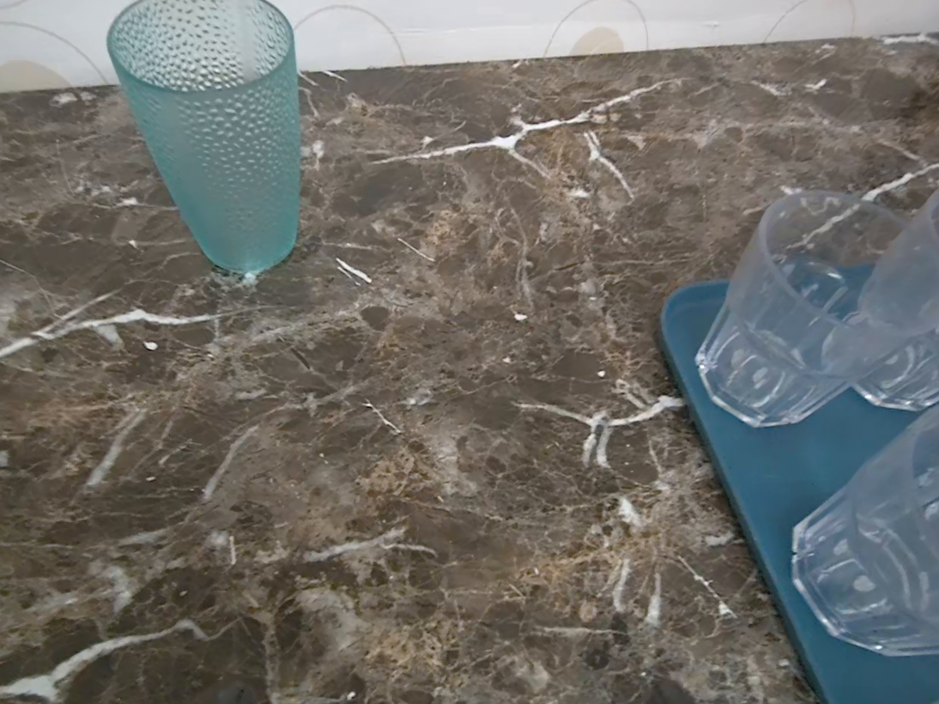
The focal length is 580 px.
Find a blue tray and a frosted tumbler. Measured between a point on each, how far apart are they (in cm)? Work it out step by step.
Blue tray: at (778, 468), depth ~ 30.8 cm
Frosted tumbler: at (201, 45), depth ~ 28.8 cm
Offset across the image ~ 36.0 cm
Depth offset = 30.8 - 28.8 = 2.0 cm
Total distance = sqrt(offset across the image**2 + depth offset**2) = sqrt(36.0**2 + 2.0**2) = 36.1 cm
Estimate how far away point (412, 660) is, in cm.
24.9
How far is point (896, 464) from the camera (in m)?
0.220
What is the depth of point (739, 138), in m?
0.456
